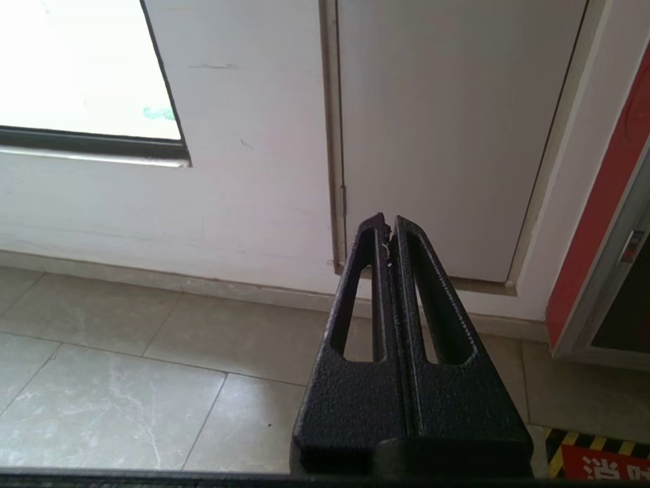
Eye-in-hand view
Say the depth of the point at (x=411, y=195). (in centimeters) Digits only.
117.3
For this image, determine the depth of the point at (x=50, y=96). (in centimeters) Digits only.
132.4
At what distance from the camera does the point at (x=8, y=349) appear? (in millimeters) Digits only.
1481
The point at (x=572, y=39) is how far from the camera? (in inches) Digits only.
33.4
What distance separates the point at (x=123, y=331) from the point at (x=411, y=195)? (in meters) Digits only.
1.053
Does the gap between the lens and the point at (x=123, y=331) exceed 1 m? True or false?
True
